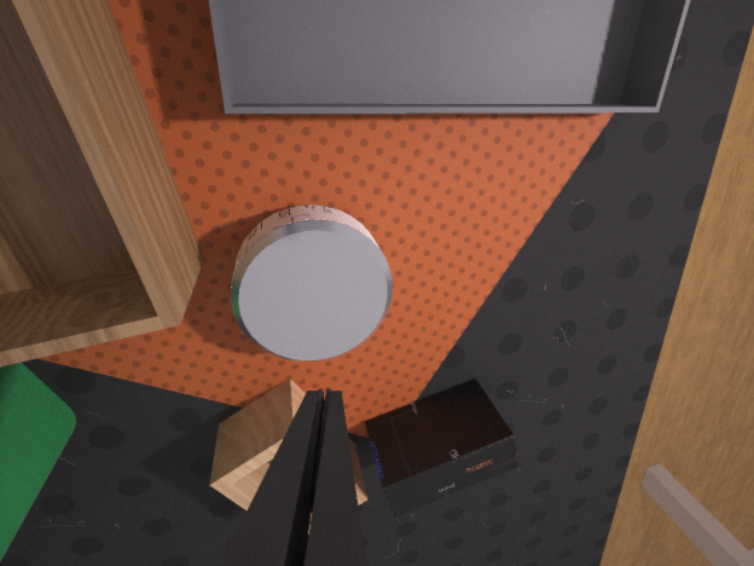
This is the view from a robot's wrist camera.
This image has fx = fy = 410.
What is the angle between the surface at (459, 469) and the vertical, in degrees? ~90°
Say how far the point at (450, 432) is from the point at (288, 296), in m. ~0.152 metres
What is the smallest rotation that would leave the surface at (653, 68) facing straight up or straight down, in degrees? ~90°
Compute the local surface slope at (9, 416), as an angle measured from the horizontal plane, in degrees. ~90°
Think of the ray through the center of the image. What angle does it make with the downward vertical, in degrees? ~30°
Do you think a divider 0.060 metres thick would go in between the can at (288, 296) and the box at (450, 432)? yes
